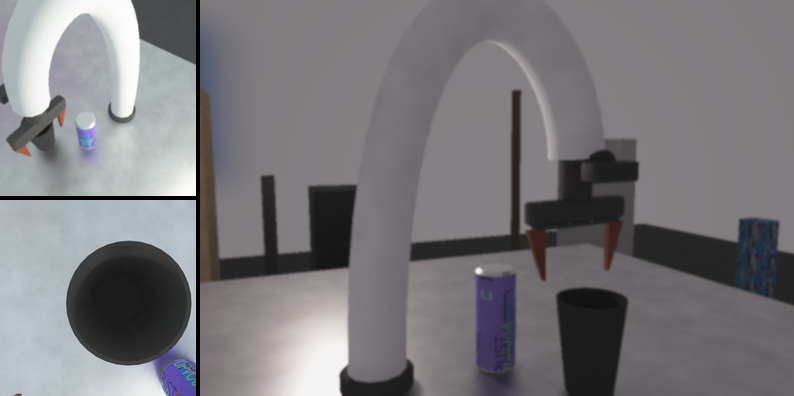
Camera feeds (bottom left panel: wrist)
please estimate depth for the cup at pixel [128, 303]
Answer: 24.4 cm
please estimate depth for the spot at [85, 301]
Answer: 18.5 cm
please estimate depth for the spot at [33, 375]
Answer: 25.6 cm
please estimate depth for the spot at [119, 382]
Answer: 25.2 cm
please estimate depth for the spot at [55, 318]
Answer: 25.2 cm
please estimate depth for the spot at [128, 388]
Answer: 25.2 cm
